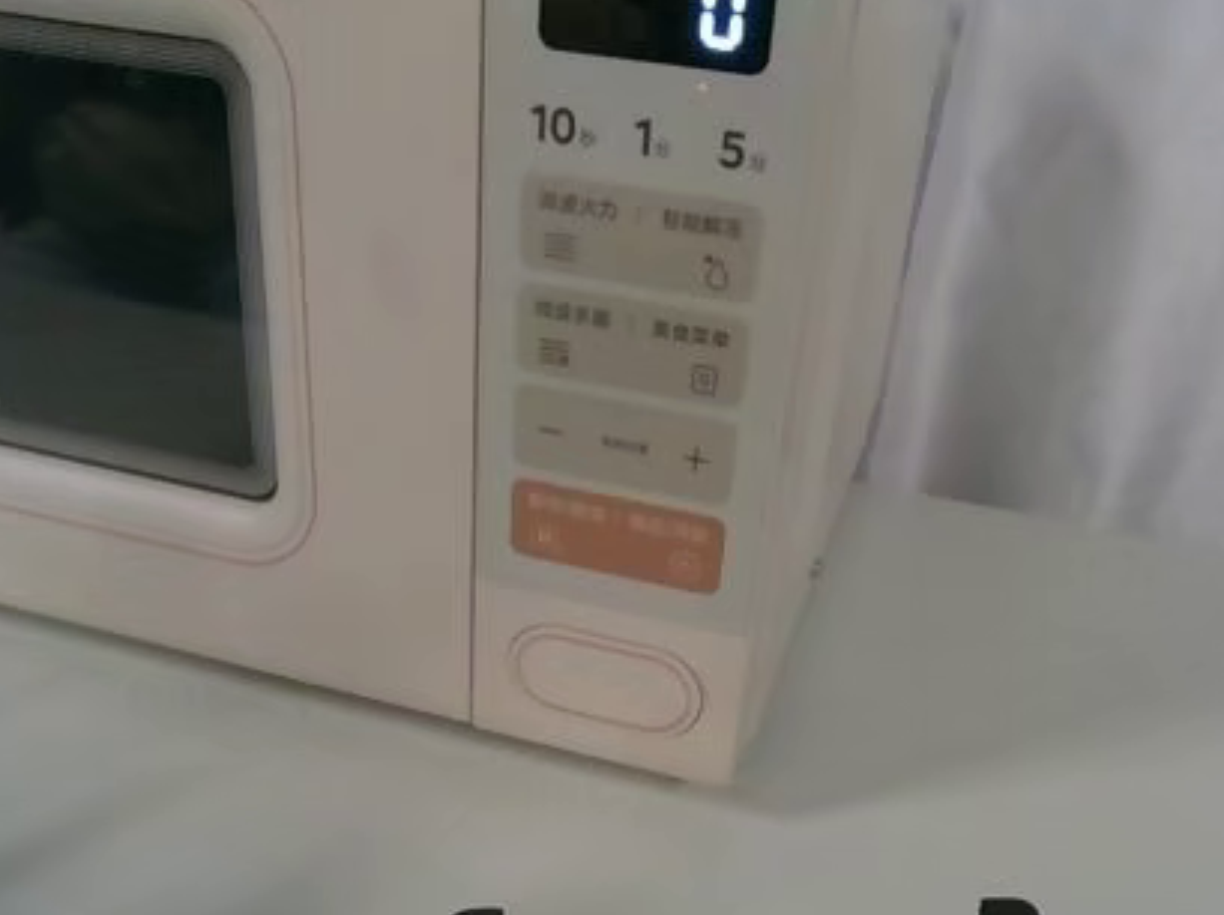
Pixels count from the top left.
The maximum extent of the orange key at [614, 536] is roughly 2 inches.
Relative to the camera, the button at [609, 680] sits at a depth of 13 inches.
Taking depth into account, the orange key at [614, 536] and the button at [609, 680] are 2 inches apart.
